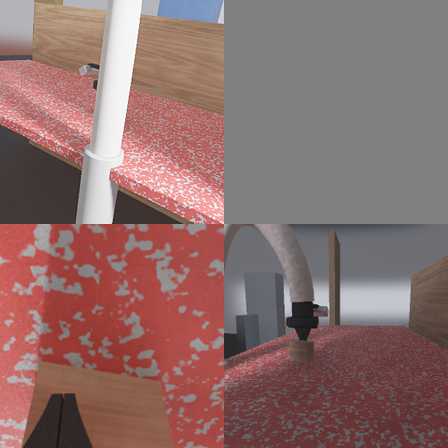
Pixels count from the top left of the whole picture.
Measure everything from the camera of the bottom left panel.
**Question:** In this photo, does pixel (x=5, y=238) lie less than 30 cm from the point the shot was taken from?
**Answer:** Yep

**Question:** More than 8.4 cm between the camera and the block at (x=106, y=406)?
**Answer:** Yep

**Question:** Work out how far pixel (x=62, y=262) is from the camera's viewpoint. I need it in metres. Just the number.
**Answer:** 0.132

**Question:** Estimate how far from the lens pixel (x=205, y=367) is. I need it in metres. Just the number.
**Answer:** 0.166

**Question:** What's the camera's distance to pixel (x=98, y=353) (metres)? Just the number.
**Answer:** 0.159

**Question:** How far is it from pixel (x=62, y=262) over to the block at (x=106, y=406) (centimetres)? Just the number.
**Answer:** 6.3

